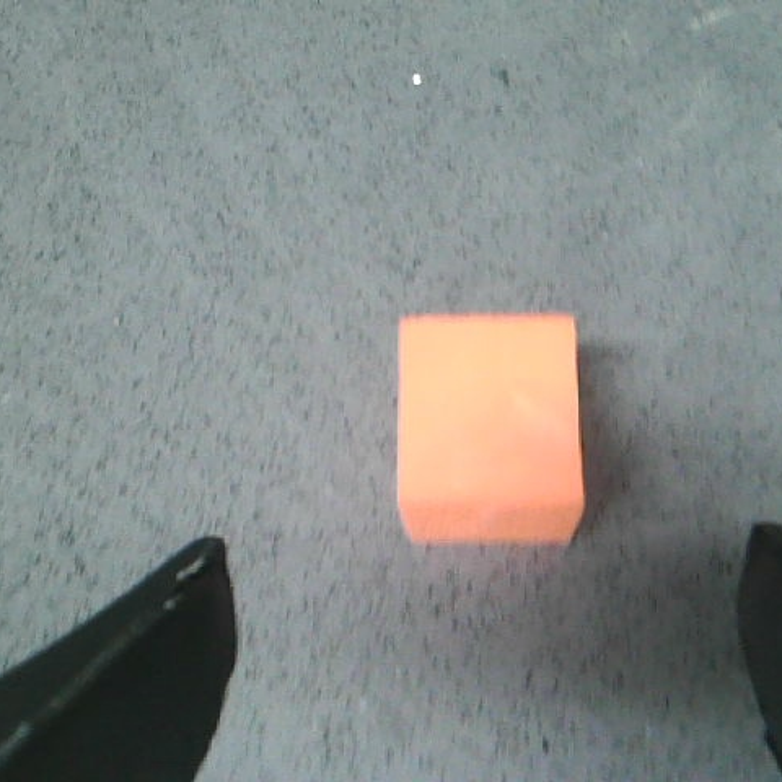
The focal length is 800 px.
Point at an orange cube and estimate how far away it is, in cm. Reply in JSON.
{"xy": [487, 468], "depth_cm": 25.0}
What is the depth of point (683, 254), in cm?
35.5
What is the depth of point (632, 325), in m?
0.341
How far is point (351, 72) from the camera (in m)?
0.395
